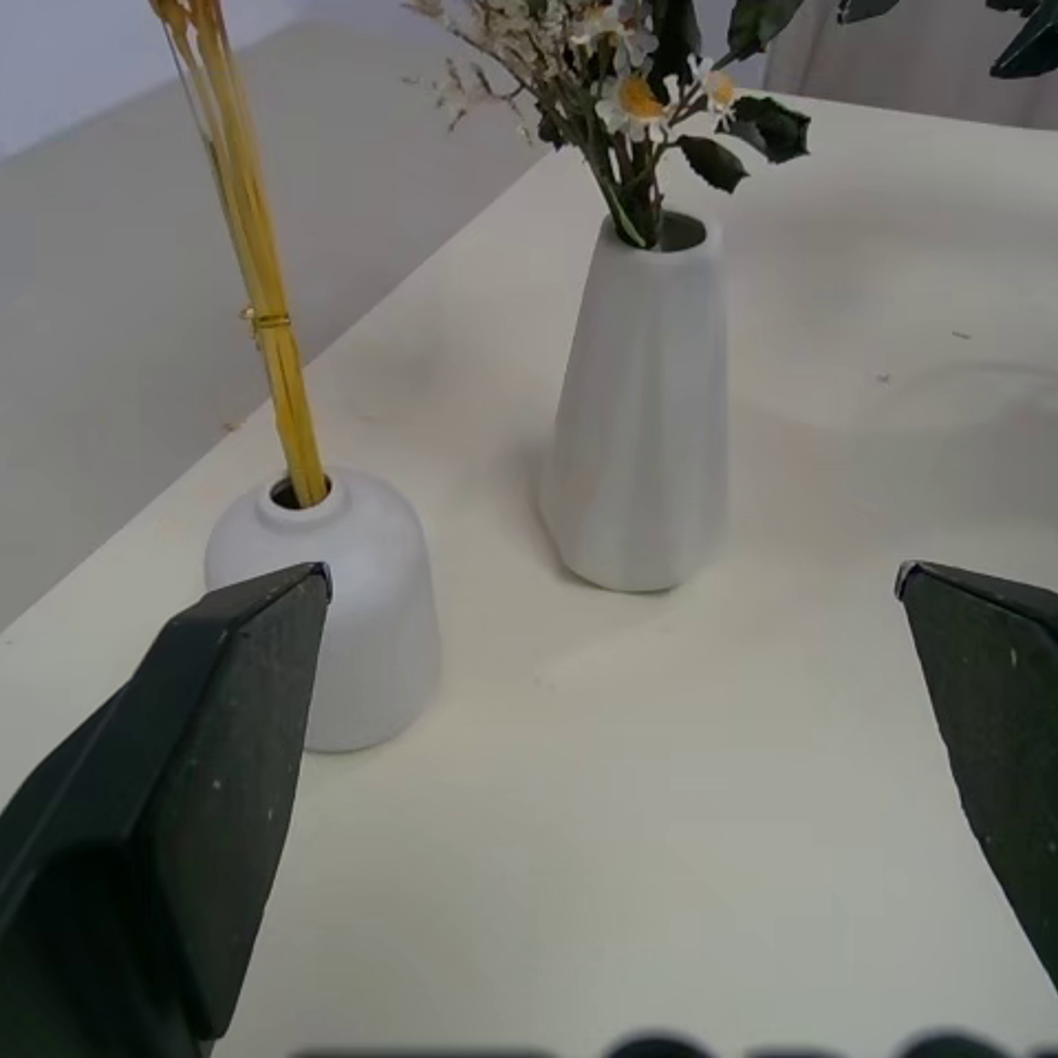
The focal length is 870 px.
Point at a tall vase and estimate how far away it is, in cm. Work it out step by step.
Position in the image: (633, 490)
Opposite edges: (560, 402), (726, 402)
Span in the image = 726 - 560 = 166 px
Actual span ~ 5.9 cm
Distance = focal length * actual span / span in the image = 870 * 5.9 / 166 = 30.9 cm
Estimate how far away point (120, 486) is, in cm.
40.6
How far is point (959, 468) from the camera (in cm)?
40.5
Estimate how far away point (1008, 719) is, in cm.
8.1
